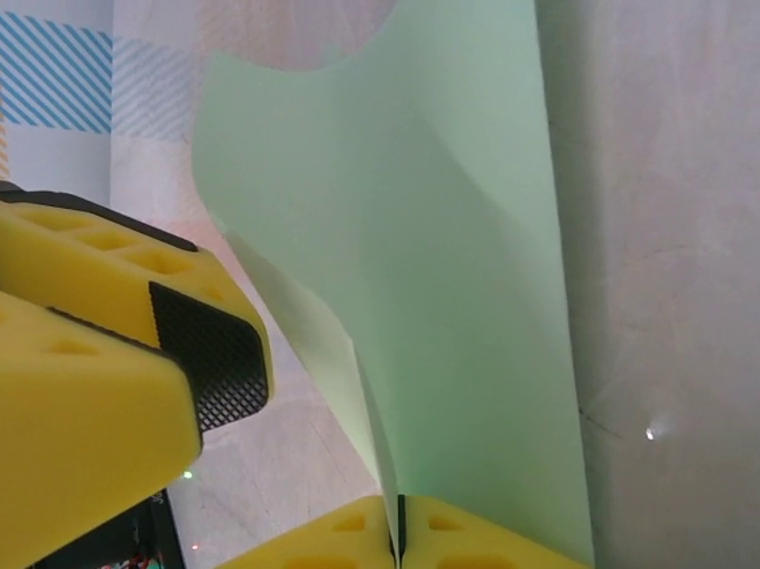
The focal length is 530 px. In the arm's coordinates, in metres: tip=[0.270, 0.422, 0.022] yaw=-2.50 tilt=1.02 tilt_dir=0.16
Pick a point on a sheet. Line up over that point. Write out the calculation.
Sheet: at (438, 270)
Spot straight below the gripper: (446, 510)
Error right in the picture: about 0.000 m
Error up in the picture: about 0.045 m
Picture right, in the arm's axes = (cos(yaw), sin(yaw)) = (cos(-2.50), sin(-2.50)) = (-0.801, -0.598)
Picture up, in the arm's axes = (-sin(yaw), cos(yaw)) = (0.598, -0.801)
Move = error right * picture right + error up * picture up = 0.000 * (-0.801, -0.598) + 0.045 * (0.598, -0.801) = (0.027, -0.036) m
Target = tip + move = (0.270, 0.422) + (0.027, -0.036) = (0.297, 0.386) m
Distance to move = sqrt(0.027^2 + (-0.036)^2) = 0.045 m
Lined up before the move (within 0.02 m)? 0.045 >= 0.02, so no
